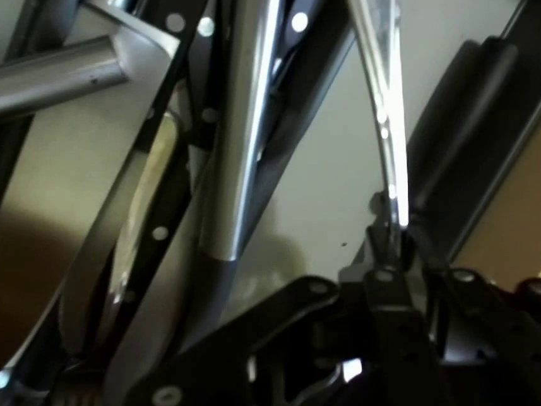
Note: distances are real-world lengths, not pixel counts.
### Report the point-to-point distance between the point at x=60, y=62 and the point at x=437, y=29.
19.1 centimeters

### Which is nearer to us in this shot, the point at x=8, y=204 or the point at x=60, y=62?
the point at x=60, y=62

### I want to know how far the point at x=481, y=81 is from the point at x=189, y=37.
16.2 centimeters

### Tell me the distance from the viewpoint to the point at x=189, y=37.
20.1 centimeters

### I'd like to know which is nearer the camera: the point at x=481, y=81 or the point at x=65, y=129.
the point at x=65, y=129

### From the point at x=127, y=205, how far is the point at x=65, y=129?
4.2 centimeters

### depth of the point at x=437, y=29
25.3 centimeters

